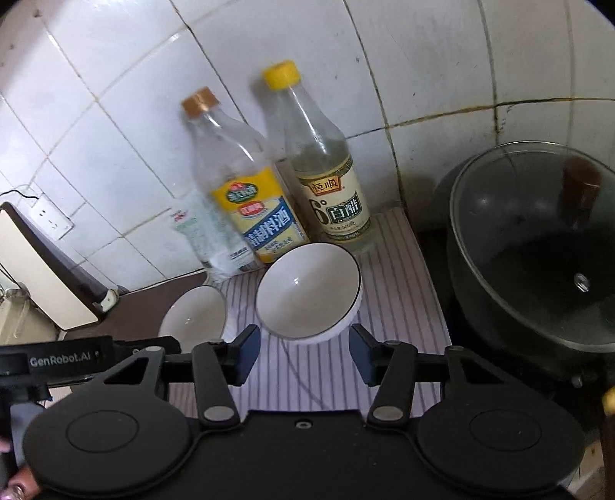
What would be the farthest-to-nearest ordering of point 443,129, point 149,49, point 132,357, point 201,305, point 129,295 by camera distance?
point 129,295
point 201,305
point 443,129
point 149,49
point 132,357

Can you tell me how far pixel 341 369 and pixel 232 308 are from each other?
18.0 centimetres

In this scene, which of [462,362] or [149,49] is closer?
[462,362]

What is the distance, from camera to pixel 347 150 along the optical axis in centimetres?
26.6

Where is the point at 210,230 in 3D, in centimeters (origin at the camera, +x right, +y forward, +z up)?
(-12.4, 37.2, 4.9)

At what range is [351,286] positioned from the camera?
0.285 meters

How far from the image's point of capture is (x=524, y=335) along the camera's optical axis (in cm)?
15.3

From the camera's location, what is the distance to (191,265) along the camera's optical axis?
1.567ft

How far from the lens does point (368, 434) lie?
2.04 inches

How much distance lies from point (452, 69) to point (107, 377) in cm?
36.4

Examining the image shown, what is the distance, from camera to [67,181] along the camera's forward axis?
31.7 cm

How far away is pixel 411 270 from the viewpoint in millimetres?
317

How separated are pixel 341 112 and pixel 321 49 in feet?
0.252

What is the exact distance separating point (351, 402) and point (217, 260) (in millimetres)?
253

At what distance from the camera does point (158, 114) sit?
0.876ft

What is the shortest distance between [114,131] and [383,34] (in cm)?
32.5

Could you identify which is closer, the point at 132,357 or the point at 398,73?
the point at 132,357

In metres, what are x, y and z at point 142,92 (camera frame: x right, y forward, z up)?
(-0.180, 0.241, 0.196)

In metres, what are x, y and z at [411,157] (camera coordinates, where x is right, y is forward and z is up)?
(0.133, 0.319, 0.135)

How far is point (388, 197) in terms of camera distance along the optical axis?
0.368m

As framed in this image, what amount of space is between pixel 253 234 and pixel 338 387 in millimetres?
192

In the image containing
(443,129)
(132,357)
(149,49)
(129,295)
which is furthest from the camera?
(129,295)

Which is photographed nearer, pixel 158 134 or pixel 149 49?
pixel 149 49
